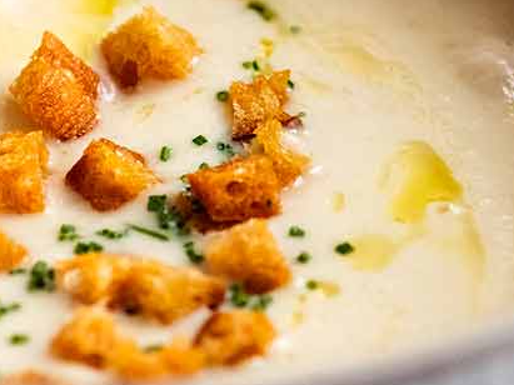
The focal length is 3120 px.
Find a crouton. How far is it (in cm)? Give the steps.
Position in the image: (139, 285)
Opposite edges: (58, 274), (221, 298)
Span in pixels = sqrt((221 - 58)^2 + (298 - 274)^2) = 165 px
Actual span: about 2.0 cm
Distance = focal length * actual span / span in pixels = 3120 * 2.0 / 165 = 37.8 cm
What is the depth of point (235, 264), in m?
0.377
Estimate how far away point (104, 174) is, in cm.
38.8
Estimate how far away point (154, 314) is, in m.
0.371
